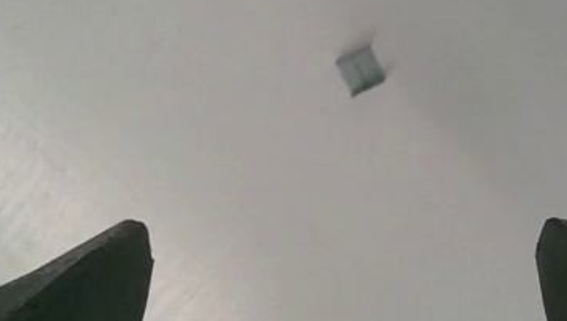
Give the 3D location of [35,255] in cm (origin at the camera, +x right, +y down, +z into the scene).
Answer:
(-9.0, 3.5, 25.7)

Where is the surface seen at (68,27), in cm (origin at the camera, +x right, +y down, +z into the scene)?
(-7.1, -4.5, 23.4)

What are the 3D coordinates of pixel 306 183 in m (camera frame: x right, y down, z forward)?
(0.009, 0.008, 0.241)

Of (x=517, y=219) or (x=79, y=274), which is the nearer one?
(x=79, y=274)

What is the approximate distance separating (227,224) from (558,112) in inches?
4.86

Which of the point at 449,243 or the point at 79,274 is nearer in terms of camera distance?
the point at 79,274

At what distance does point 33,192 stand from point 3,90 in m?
0.037

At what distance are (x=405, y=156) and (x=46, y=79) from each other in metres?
0.126

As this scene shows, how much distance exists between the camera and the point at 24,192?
0.251 meters

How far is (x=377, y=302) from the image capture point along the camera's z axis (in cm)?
25.1

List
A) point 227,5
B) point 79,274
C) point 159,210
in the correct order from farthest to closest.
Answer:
point 159,210 → point 227,5 → point 79,274

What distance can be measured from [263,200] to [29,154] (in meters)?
0.084

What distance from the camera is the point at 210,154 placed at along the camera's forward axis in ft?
0.793

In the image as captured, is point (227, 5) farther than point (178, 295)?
No

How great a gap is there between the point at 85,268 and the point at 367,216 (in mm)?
142

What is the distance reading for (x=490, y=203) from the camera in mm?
238

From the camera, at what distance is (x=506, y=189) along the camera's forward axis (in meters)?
0.236

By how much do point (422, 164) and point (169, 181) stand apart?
0.295 ft

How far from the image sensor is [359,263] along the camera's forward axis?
0.812 ft

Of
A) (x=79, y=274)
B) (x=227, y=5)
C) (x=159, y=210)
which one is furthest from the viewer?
(x=159, y=210)

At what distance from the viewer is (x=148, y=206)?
24.9cm

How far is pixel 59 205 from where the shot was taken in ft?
0.824

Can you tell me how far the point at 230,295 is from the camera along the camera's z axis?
0.837 feet
